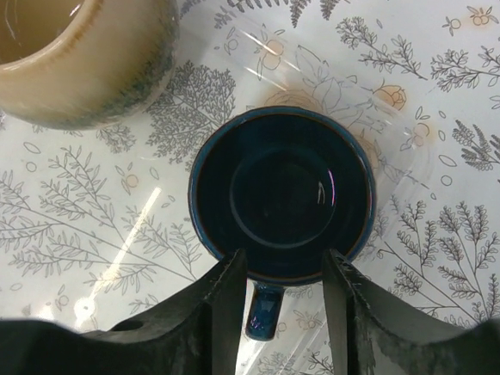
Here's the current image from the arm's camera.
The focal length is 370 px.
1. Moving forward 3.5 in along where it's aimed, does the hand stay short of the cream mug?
no
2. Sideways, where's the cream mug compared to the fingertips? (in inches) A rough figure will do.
left by 3 in
